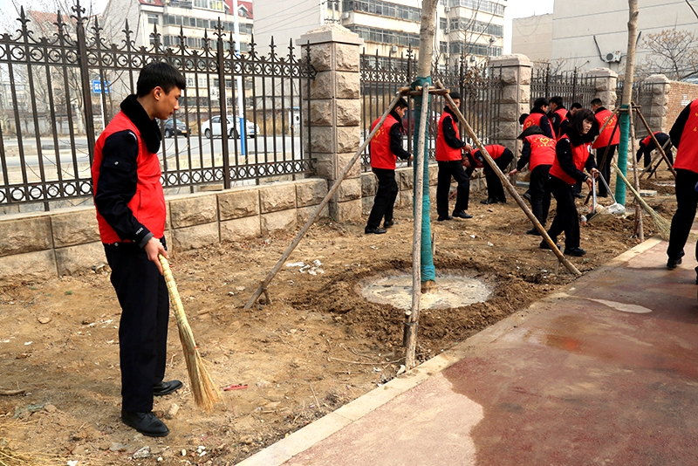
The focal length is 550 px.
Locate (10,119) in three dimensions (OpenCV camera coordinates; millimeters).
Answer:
(-9560, -3220, 15453)

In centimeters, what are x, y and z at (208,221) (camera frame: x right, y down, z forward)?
(-180, -15, 697)

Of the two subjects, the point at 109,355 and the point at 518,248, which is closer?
the point at 109,355

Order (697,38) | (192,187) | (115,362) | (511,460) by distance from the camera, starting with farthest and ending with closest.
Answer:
(697,38)
(192,187)
(115,362)
(511,460)

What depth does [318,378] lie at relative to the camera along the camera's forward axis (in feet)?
12.4

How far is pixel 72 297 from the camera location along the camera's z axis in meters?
5.45

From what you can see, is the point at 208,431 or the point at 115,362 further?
the point at 115,362

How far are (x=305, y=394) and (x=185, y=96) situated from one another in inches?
183

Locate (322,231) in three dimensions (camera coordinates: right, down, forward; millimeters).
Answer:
(-400, -20, 8219)

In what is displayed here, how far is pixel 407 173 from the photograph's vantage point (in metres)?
9.92

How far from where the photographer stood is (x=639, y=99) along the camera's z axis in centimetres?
1984

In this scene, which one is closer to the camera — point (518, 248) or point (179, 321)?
point (179, 321)

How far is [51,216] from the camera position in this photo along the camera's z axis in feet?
18.6

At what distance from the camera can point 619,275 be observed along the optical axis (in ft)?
19.7

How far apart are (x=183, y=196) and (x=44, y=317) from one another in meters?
2.27

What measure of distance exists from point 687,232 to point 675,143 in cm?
100

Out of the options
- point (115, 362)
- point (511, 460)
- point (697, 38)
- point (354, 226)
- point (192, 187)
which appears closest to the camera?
point (511, 460)

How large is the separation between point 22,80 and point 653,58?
41.9m

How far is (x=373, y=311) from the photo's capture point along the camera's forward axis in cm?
487

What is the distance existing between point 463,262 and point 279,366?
3.15 m

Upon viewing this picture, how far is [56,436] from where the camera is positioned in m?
3.06

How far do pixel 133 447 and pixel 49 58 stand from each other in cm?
442

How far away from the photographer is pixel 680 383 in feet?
11.9
